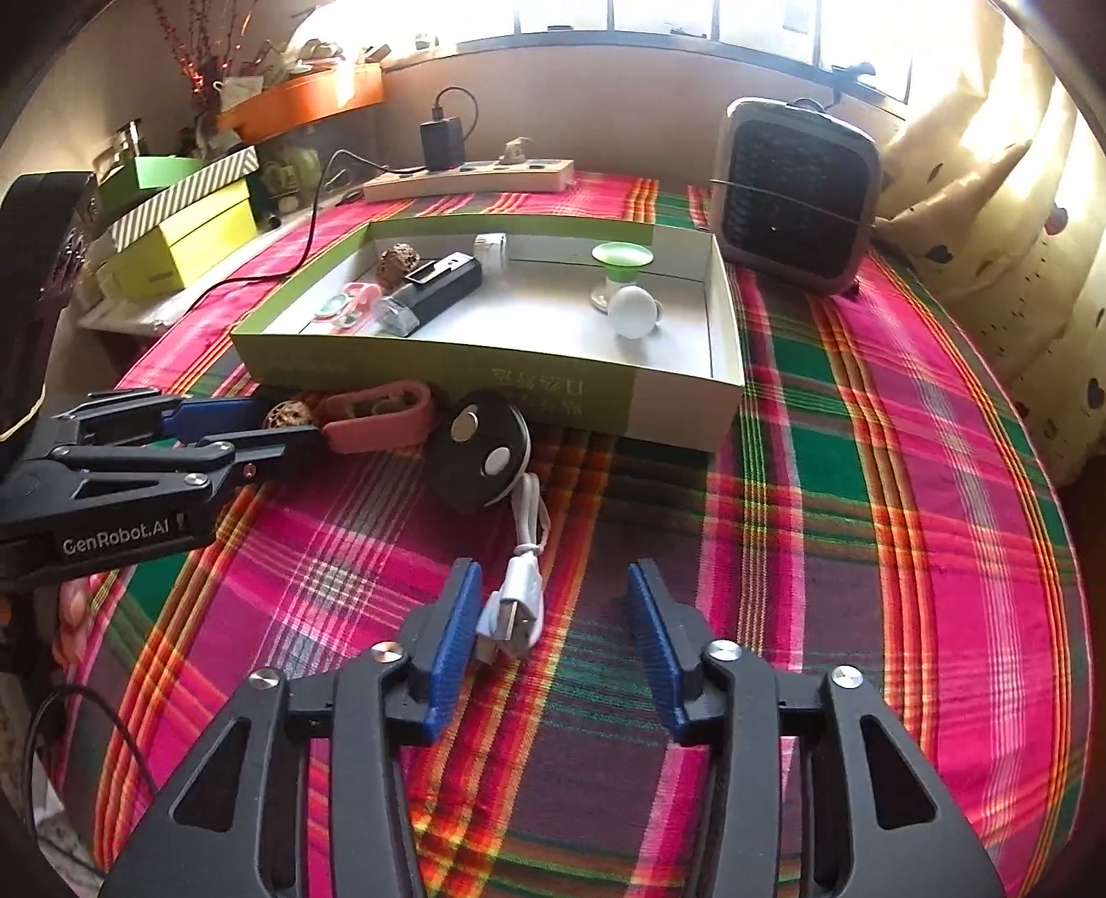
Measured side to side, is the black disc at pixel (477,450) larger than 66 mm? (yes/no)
No.
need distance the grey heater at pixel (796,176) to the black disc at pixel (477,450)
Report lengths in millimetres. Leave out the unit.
261
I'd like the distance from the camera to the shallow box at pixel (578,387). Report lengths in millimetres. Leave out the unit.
146
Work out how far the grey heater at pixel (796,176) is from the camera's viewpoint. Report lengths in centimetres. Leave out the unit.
19.2
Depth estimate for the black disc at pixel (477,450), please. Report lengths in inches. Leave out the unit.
5.3
